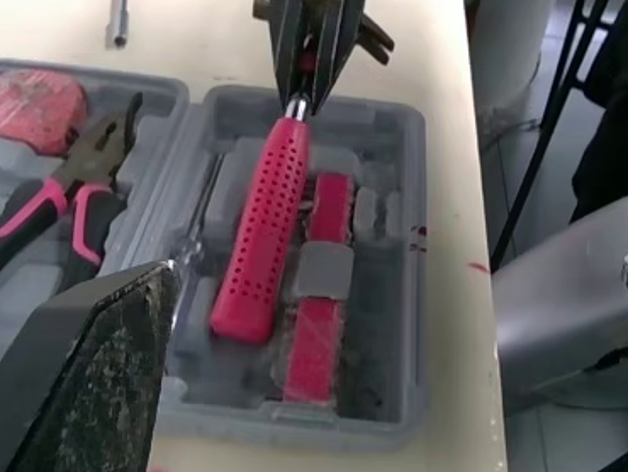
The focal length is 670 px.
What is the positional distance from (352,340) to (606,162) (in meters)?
0.653

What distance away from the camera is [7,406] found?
0.062 metres

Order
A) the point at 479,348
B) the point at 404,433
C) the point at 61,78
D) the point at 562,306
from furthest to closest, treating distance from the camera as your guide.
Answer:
the point at 562,306 → the point at 61,78 → the point at 479,348 → the point at 404,433

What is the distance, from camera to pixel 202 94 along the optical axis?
0.383 meters

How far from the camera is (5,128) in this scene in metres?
0.330

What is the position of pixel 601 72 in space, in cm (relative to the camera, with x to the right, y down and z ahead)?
(36.2, -20.6, 81.5)

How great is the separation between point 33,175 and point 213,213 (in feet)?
0.304

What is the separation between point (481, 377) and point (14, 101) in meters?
0.264

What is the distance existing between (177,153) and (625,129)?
641mm

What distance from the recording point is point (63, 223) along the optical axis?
0.955 feet

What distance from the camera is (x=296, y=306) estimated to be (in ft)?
0.855

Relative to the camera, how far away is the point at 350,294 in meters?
0.271

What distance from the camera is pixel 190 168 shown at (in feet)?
1.022

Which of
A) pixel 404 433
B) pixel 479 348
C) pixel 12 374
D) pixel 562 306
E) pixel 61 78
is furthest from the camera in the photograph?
pixel 562 306

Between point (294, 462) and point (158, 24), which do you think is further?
point (158, 24)

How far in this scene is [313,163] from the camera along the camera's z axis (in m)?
0.321

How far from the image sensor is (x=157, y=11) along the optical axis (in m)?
0.450

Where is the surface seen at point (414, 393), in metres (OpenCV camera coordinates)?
(0.036, 0.055, 0.235)

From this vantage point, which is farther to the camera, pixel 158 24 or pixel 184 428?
pixel 158 24

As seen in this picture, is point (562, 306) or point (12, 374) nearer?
point (12, 374)

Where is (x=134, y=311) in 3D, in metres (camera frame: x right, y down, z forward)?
(-0.022, 0.009, 0.085)

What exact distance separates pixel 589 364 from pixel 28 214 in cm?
35.4

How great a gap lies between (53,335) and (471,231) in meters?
0.266
